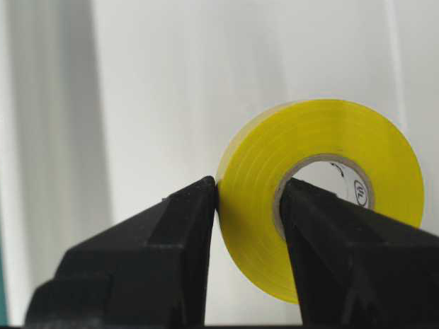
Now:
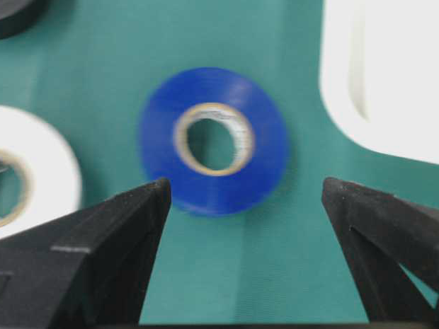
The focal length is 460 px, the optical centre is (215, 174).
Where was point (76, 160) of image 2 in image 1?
out of view
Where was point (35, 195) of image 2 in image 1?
out of view
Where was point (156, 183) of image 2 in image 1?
on the gripper
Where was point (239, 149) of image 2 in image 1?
out of view
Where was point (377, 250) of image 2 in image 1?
on the gripper
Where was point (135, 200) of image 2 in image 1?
on the gripper
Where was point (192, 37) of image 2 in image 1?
out of view
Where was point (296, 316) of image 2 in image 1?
out of view
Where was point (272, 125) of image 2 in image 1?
out of view
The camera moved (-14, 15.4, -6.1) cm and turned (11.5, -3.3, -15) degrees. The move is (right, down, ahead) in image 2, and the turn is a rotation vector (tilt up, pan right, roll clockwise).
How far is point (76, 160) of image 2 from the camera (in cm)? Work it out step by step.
Match in image 1: out of view, so can't triangulate
Depth ≈ 22.9 cm
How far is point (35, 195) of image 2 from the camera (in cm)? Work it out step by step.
Match in image 1: out of view, so can't triangulate
Depth ≈ 20.5 cm
